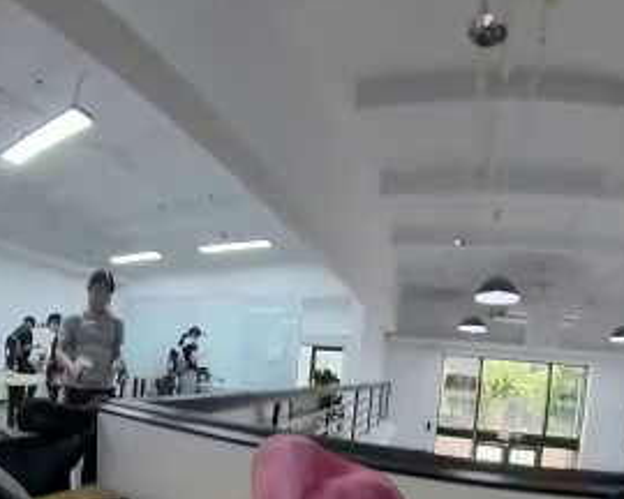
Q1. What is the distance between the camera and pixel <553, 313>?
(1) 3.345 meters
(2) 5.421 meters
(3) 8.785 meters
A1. 2

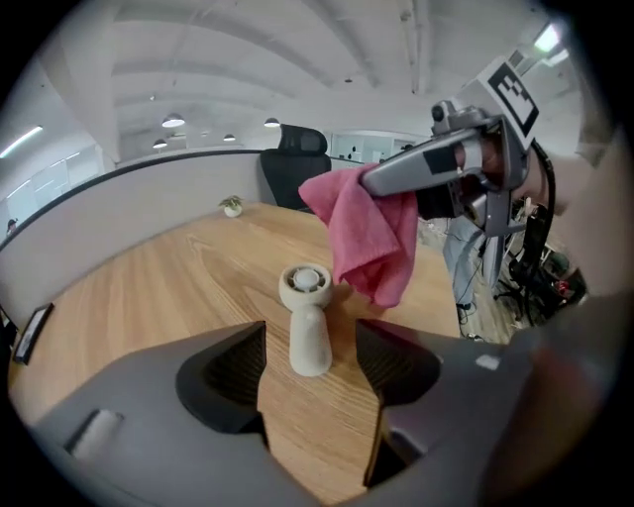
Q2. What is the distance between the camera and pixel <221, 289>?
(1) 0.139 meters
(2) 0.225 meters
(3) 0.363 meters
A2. 2

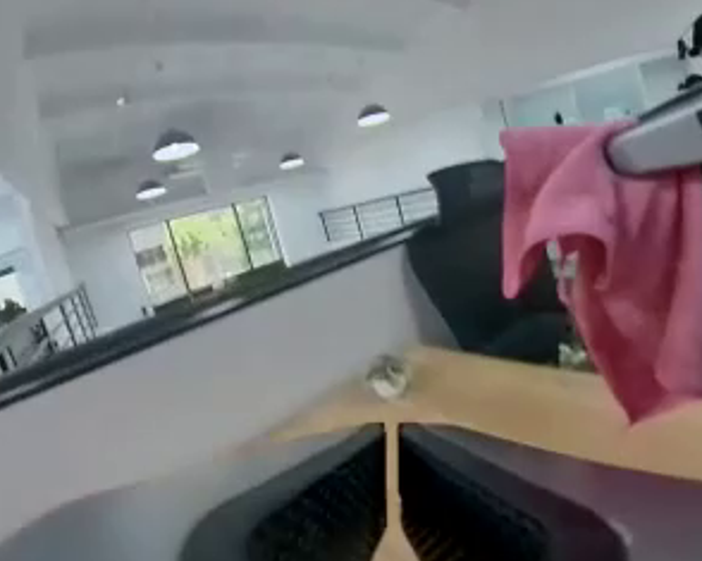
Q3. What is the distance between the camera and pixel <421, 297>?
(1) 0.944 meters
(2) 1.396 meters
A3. 1

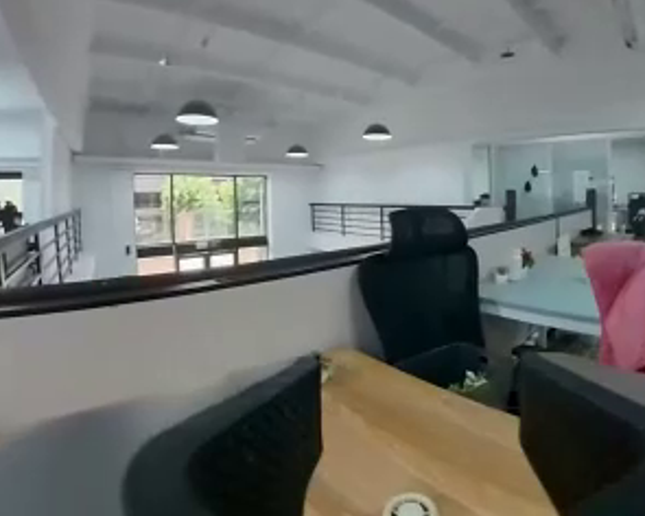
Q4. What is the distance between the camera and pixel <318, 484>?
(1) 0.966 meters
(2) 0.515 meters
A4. 2

